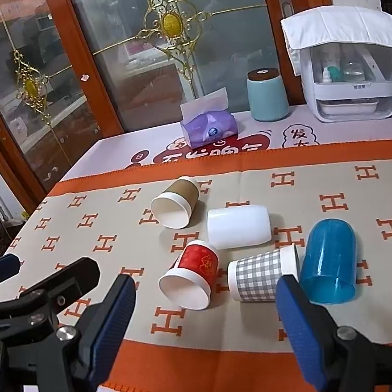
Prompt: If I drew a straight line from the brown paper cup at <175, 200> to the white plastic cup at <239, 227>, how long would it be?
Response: around 123 mm

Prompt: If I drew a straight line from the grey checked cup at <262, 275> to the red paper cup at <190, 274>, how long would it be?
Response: around 89 mm

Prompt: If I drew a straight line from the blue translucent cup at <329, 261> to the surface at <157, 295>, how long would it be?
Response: around 251 mm

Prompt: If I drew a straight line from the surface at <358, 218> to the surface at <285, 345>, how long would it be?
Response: around 241 mm

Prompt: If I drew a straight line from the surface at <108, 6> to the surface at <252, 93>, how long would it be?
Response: around 563 mm

